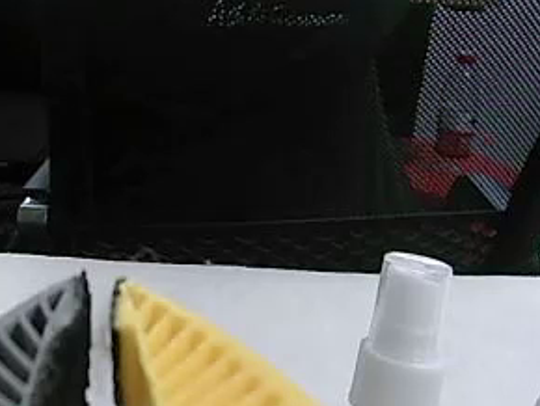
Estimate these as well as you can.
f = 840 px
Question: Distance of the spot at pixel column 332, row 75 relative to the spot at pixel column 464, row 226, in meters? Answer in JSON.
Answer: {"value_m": 0.206}

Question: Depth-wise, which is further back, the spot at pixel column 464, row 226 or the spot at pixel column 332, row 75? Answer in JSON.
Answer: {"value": "spot at pixel column 464, row 226"}

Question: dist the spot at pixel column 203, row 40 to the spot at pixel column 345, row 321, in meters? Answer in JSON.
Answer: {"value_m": 0.279}

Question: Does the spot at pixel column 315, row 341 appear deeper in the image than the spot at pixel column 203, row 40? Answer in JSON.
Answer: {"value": false}

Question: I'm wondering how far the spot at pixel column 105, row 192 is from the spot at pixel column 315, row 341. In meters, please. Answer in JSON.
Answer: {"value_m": 0.341}

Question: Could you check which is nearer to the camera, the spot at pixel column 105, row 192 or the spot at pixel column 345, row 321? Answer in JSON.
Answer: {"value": "spot at pixel column 345, row 321"}

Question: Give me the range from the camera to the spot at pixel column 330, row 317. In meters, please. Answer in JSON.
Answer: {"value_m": 0.480}

